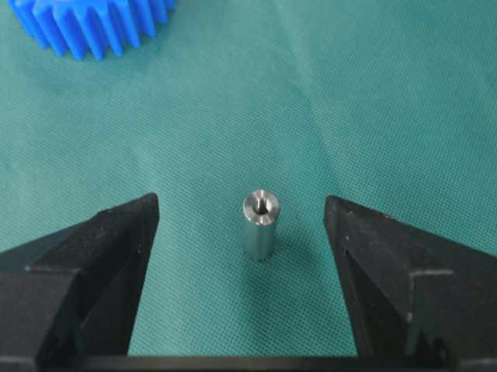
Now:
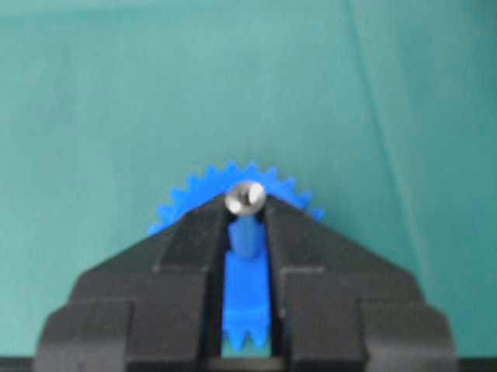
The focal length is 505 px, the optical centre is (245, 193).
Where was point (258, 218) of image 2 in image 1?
moved
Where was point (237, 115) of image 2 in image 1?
out of view
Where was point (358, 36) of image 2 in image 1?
out of view
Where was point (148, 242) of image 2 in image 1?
on the gripper
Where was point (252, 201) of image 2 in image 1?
moved
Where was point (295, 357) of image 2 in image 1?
on the gripper
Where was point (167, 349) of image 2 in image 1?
on the gripper
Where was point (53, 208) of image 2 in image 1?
out of view
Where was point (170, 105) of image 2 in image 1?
out of view
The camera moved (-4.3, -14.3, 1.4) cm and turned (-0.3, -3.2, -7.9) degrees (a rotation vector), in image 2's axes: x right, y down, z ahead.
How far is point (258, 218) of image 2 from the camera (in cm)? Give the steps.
Same point in image 1: it moved, so can't triangulate
Depth ≈ 15.9 cm
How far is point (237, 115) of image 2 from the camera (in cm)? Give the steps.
Same point in image 1: out of view, so can't triangulate
Depth ≈ 27.5 cm
